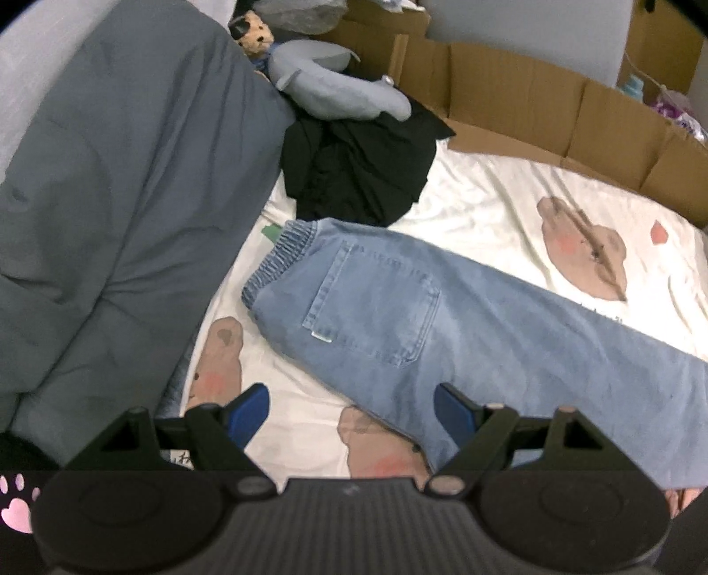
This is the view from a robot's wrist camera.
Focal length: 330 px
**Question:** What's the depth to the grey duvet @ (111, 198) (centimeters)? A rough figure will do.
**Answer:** That's 33cm.

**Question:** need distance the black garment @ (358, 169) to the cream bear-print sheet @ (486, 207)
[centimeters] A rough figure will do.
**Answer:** They're about 23cm apart.

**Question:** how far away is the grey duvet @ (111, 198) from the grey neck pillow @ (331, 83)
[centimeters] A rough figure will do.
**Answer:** Best guess: 40cm.

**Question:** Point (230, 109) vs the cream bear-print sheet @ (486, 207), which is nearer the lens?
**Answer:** That's point (230, 109).

